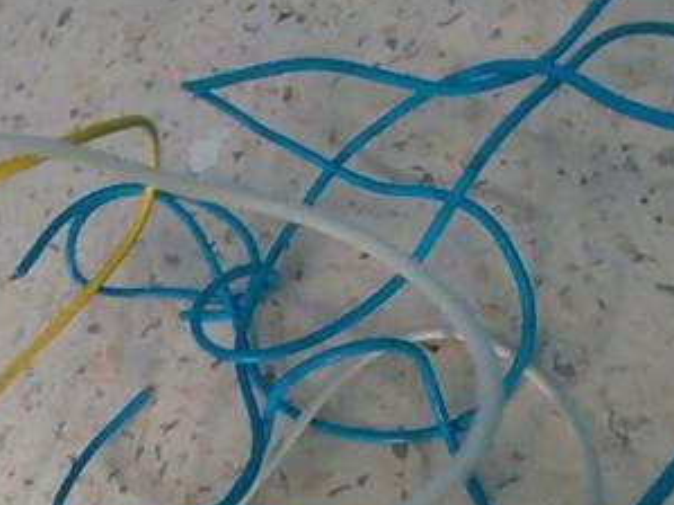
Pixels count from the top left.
Is the surface at <104, 174> at less than 0.3 metres from the camera? Return a boolean.
True

Is the distance from the camera to the surface at <456, 343> smaller than the distance from the camera to the surface at <343, 138>? Return a boolean.
True

From where this photo was taken, how far away is the surface at <657, 122>, in meters? Tell me briefly.
0.144 metres, roughly.

distance from camera to the surface at <548, 93>, in meters? Tell me briefly.
Somewhere near 0.153 metres.

Guess how far the surface at <210, 449> is from the lens. Report lengths in meters. Tell me briefly.
Roughly 0.149 metres from the viewpoint.

